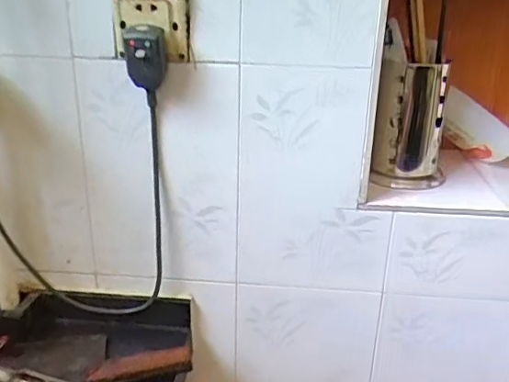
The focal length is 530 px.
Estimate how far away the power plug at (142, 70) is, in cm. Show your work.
Opposite edges: (142, 24), (151, 106)
True size ≈ 9.4 cm
Size in the image = √((151 - 142)² + (106 - 24)²) = 82 px
Distance = focal length · true size / size in the image = 530 · 9.4 / 82 = 60.8 cm
